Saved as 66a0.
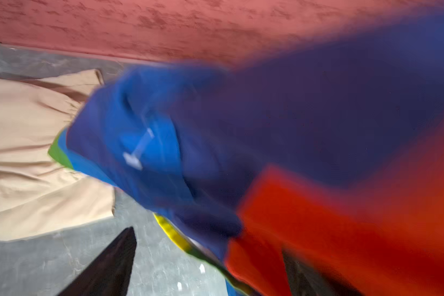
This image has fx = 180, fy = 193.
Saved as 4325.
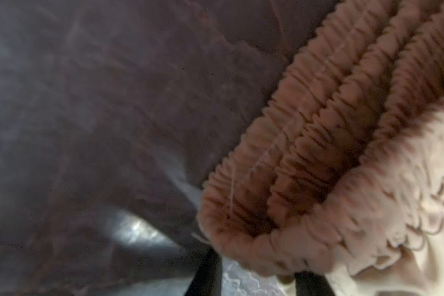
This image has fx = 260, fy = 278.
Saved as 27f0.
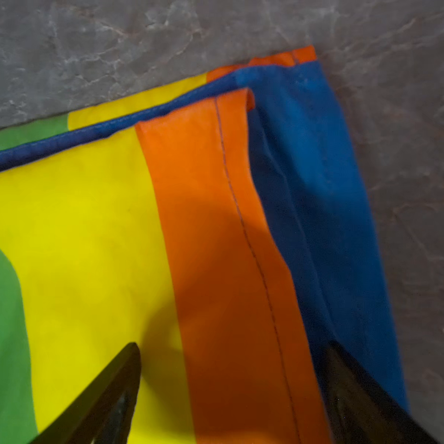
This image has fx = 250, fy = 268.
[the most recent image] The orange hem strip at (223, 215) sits 5 cm from the gripper's fingertips.
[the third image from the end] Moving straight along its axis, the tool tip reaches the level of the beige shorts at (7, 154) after 22 cm.
